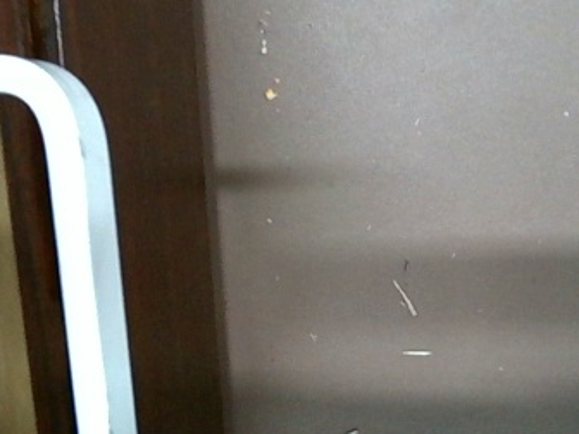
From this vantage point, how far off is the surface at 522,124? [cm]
25.5 cm.
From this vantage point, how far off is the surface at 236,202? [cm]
28.6 cm.
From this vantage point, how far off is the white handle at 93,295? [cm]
13.4 cm.
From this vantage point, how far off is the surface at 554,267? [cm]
26.1 cm.
